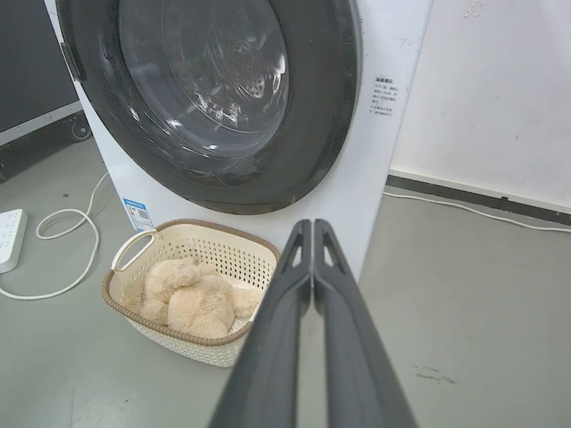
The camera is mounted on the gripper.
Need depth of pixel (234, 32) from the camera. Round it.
Approx. 43 cm

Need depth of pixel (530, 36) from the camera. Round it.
Approx. 65 cm

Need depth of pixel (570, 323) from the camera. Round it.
Approx. 62 cm

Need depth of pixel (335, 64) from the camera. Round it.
Approx. 33 cm

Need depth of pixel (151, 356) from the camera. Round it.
Approx. 58 cm

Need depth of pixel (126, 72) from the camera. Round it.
Approx. 51 cm

